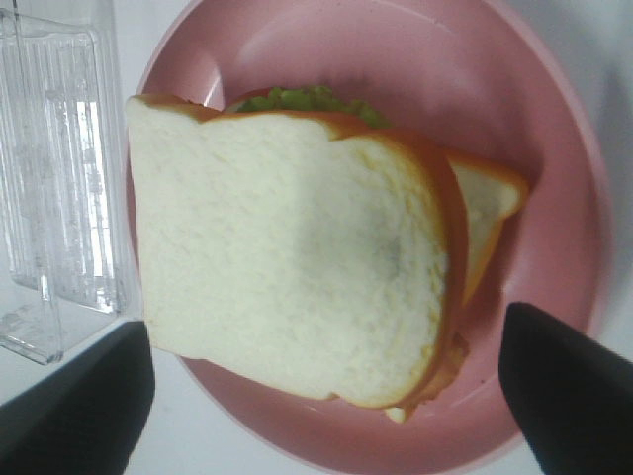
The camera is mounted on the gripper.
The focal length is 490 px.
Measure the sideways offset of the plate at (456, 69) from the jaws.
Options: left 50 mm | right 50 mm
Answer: right 50 mm
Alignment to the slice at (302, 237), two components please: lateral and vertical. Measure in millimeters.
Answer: Left 4 mm, then up 8 mm.
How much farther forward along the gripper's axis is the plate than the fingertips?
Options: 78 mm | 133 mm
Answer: 78 mm
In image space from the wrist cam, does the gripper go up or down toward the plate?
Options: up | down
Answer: up
